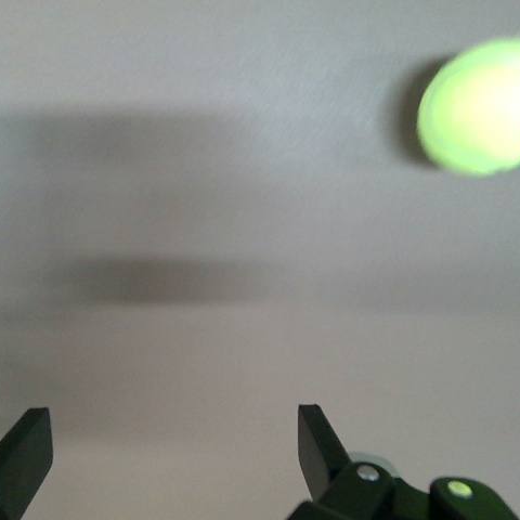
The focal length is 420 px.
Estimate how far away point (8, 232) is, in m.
0.288
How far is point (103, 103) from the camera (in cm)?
26.0
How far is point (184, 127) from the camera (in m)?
0.263
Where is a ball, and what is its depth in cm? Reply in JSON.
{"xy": [484, 105], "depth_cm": 20.2}
